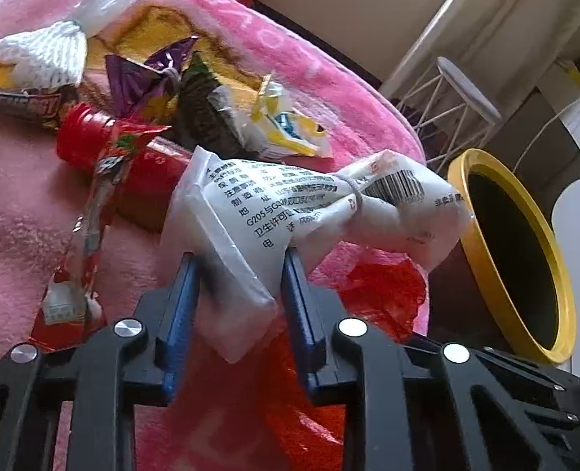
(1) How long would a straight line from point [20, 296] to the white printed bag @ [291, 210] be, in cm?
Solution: 11.2
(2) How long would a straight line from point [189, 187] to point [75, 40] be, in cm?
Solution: 15.2
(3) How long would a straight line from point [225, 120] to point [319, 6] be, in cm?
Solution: 145.8
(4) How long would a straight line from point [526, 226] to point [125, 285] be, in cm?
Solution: 49.3
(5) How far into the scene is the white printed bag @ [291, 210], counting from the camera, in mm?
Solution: 121
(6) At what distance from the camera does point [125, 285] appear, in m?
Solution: 0.135
